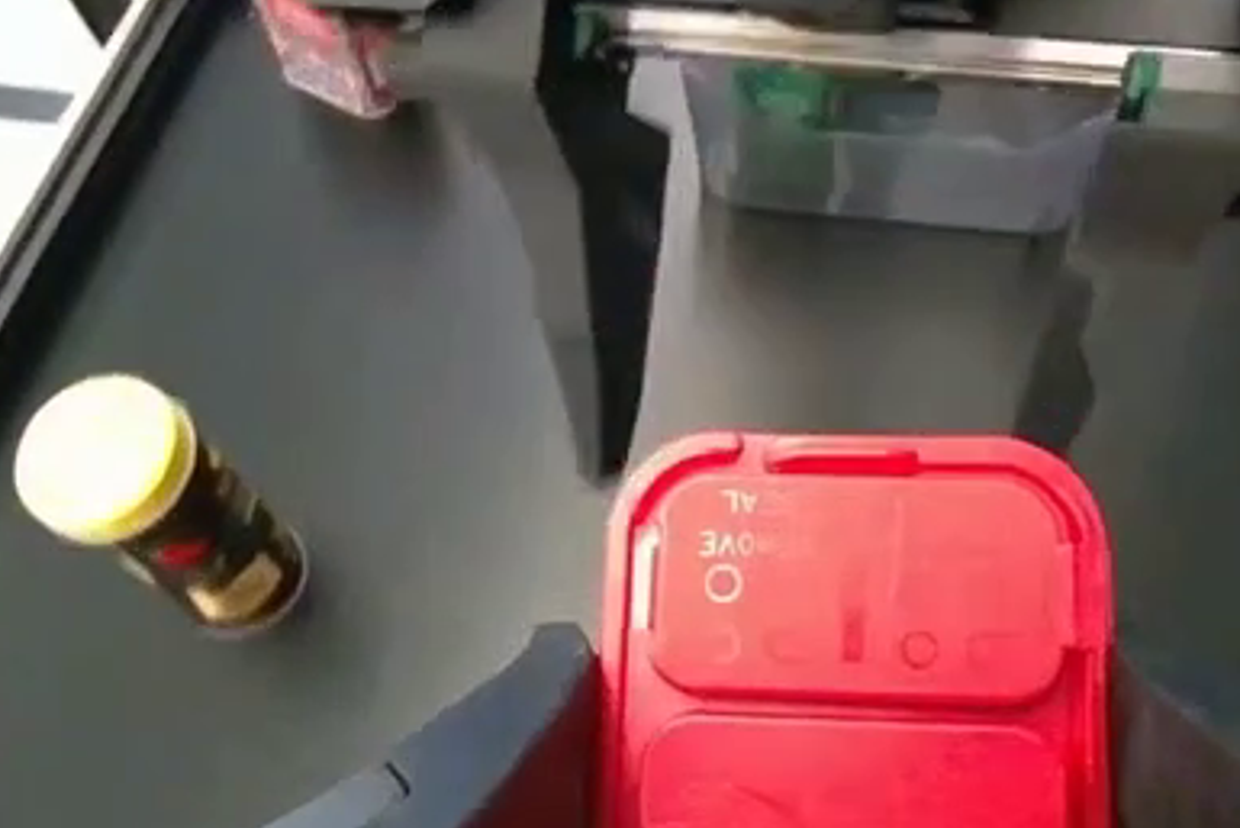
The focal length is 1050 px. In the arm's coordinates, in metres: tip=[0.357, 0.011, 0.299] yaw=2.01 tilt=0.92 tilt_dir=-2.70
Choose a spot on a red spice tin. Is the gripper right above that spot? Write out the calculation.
Red spice tin: pixel (868, 726)
Going straight down, the gripper lands at: (836, 687)
Gap right in the picture ≈ 0.002 m
Gap up in the picture ≈ -0.008 m
Picture right, in the arm's axes = (cos(yaw), sin(yaw)) = (cos(2.01), sin(2.01)) = (-0.425, 0.905)
Picture up, in the arm's axes = (-sin(yaw), cos(yaw)) = (-0.905, -0.425)
Move = gap right × picture right + gap up × picture up = 0.002 × (-0.425, 0.905) + (-0.008) × (-0.905, -0.425) = (0.006, 0.005) m
New position = tip + move = (0.357, 0.011) + (0.006, 0.005) = (0.363, 0.016) m
Distance to move = √(0.006² + 0.005²) = 0.008 m
Lined up (within 0.02 m)? 0.008 < 0.02, so yes
